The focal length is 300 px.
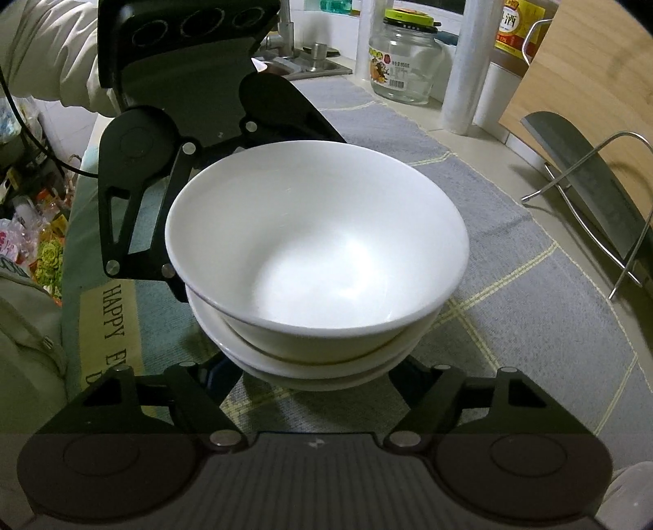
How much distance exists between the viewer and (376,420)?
14.7 centimetres

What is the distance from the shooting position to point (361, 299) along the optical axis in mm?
128

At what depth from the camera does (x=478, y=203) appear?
0.831 ft

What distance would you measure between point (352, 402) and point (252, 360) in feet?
0.283

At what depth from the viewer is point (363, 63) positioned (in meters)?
0.429

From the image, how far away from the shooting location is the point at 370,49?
35.0 centimetres

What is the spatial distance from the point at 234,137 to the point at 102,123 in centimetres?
45.4

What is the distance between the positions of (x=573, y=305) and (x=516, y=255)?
0.071 meters

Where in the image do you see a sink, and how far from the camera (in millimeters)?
[310, 67], 493 millimeters

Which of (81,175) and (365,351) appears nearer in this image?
(365,351)

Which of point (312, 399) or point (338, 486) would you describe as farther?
point (312, 399)

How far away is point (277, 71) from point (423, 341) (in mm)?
568

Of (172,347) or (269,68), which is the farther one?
(269,68)

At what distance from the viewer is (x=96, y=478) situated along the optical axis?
0.115 feet

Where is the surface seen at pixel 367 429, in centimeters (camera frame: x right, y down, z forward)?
(2.7, 8.0, 14.4)

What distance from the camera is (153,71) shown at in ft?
0.371

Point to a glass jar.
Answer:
(406, 61)

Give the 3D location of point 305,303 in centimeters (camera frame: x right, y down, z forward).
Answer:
(-0.4, 1.1, 12.8)

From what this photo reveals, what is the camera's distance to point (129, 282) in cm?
19.4

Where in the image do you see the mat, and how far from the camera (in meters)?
(530, 294), 0.196 meters
